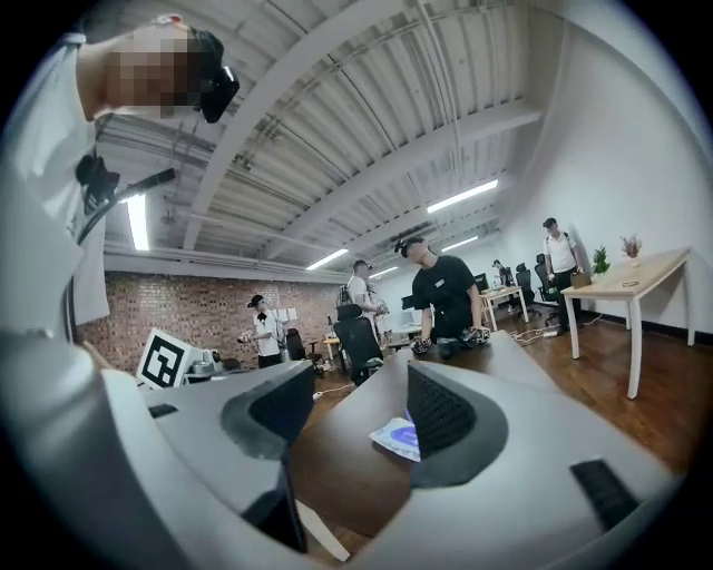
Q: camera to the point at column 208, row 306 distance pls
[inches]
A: ~103.2in
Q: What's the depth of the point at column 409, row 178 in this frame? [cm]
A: ~243.4cm
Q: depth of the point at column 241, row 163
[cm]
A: ~148.0cm
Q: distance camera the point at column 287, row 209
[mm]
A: ~2588mm
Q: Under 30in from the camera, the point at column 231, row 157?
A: no
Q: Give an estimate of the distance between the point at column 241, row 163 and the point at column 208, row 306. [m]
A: ~2.678m
